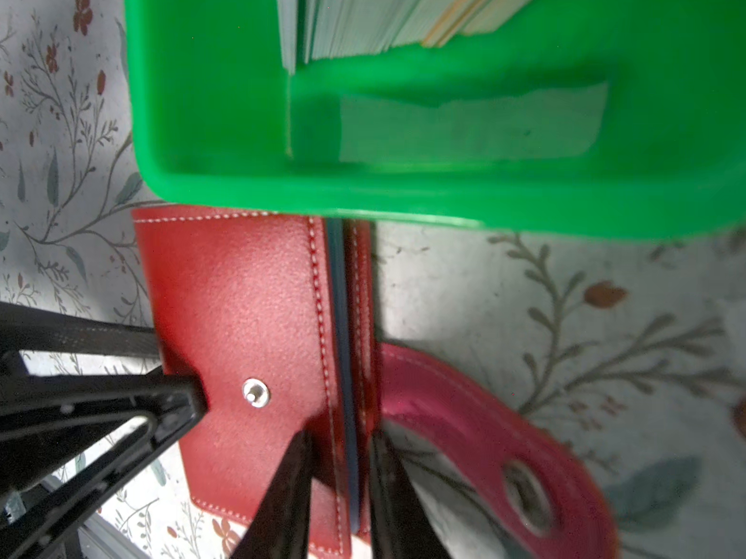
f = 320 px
The side of the image the card holder at x=242, y=309 must move toward to reach the credit cards at x=395, y=22 is the right.
The vertical direction in the picture that takes the credit cards at x=395, y=22 to the card holder at x=242, y=309 is down.
